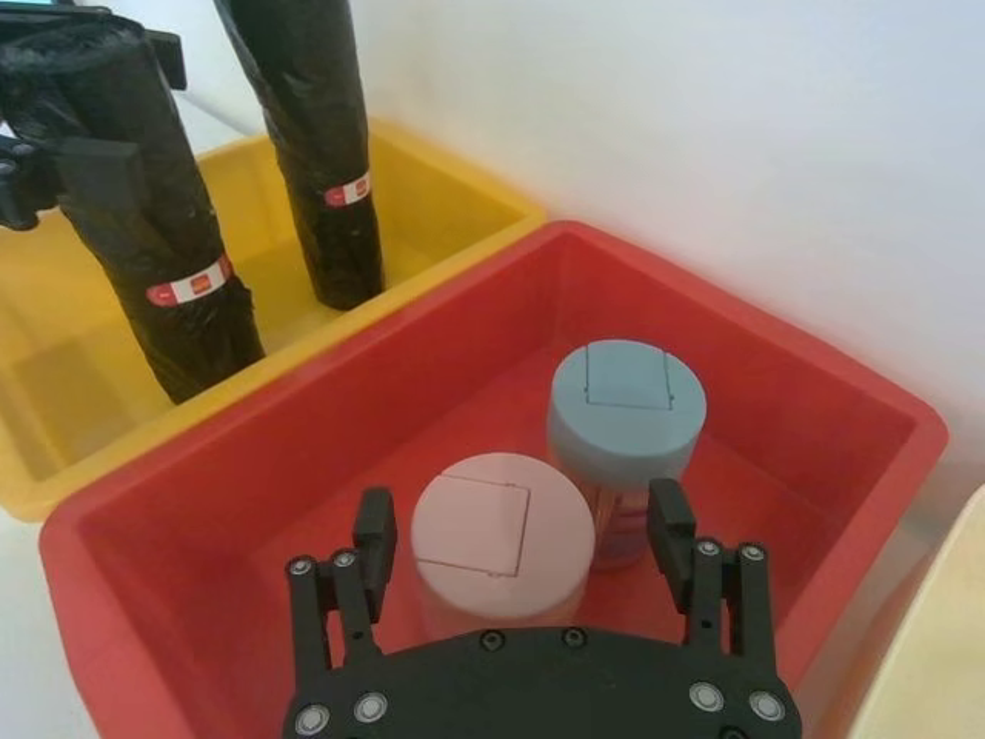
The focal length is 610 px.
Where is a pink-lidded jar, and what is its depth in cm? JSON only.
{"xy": [502, 539], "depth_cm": 15.7}
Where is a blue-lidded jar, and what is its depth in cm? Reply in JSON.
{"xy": [627, 397], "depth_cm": 19.4}
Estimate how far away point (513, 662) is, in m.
0.10
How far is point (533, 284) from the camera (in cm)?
28.7
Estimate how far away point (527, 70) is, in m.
0.29
